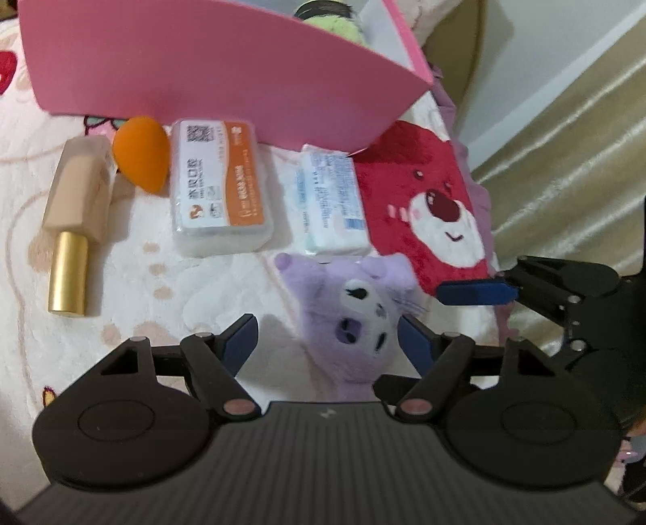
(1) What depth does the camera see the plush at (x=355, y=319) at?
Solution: Approximately 0.166 meters.
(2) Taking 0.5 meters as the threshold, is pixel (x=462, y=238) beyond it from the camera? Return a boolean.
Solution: False
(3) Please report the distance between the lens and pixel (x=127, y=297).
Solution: Approximately 0.142 meters.
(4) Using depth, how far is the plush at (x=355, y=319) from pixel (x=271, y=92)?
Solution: Approximately 0.150 meters.
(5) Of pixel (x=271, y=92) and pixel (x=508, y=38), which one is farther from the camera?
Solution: Pixel (x=508, y=38).
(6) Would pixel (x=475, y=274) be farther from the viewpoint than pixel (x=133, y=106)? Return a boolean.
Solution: True
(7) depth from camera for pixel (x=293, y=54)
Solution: Approximately 0.146 meters.
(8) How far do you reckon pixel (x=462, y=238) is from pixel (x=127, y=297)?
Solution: Approximately 0.289 meters.
